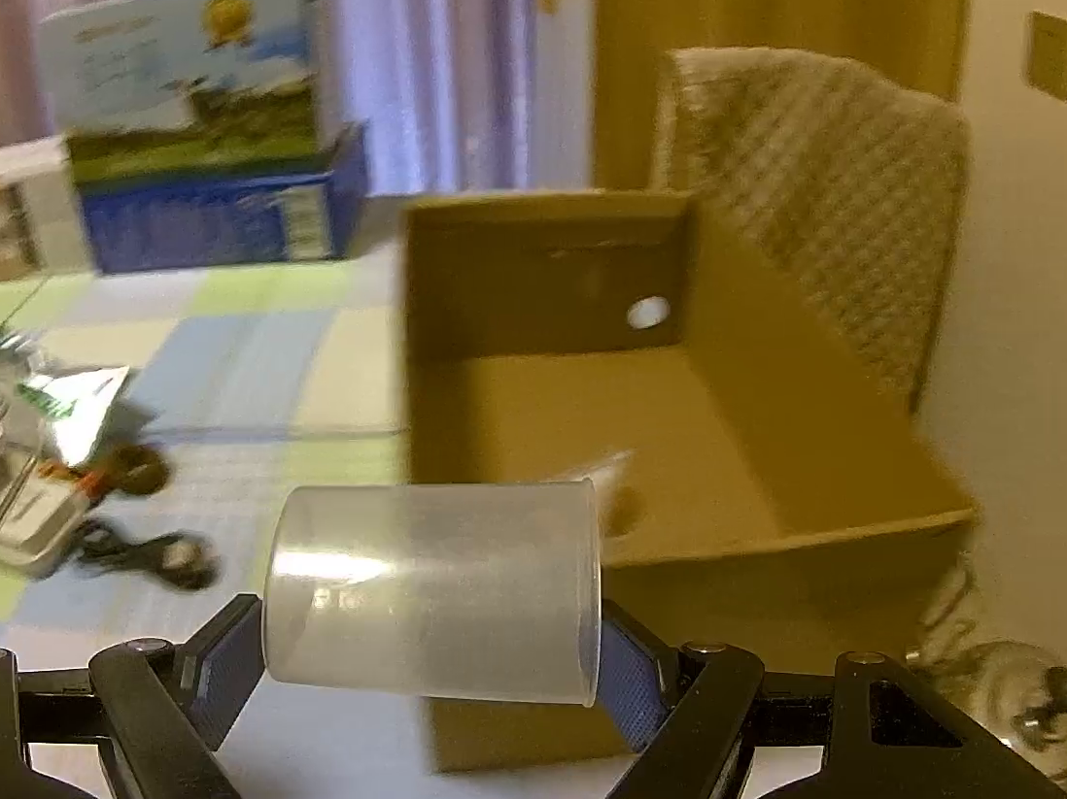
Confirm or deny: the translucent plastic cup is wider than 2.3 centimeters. Yes
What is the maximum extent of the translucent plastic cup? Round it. 6 centimeters
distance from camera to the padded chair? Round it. 73 centimeters
